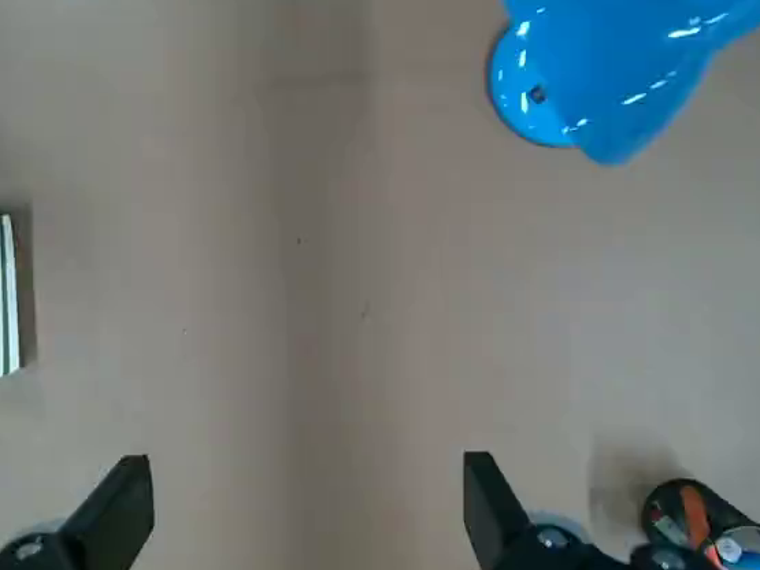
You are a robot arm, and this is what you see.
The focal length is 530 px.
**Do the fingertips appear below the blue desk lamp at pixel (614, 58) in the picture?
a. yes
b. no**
a

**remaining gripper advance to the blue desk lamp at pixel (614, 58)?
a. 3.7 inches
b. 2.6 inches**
a

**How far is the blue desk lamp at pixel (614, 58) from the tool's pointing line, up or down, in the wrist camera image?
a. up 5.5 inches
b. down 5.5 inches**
a

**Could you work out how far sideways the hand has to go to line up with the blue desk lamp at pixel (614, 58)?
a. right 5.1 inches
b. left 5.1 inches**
a

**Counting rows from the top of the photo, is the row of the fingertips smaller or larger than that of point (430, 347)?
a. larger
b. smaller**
a

